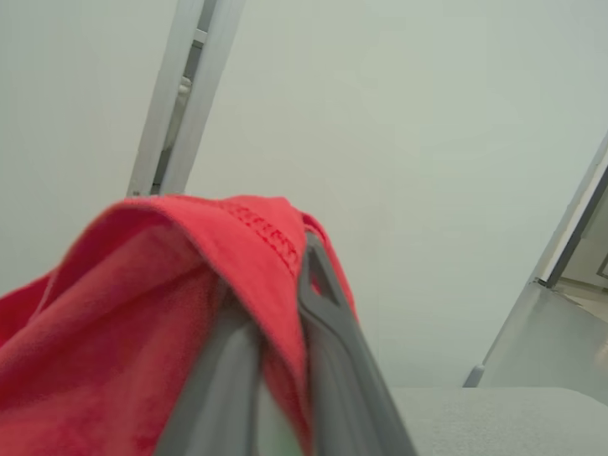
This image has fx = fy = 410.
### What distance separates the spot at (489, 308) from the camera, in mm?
~1134 millimetres

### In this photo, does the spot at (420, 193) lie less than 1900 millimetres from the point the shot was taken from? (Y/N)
Y

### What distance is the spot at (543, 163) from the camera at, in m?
~0.988 metres

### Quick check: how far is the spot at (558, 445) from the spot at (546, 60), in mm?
~715 millimetres

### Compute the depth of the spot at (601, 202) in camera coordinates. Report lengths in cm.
~399.1 centimetres

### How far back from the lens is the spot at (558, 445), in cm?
~63.7 centimetres

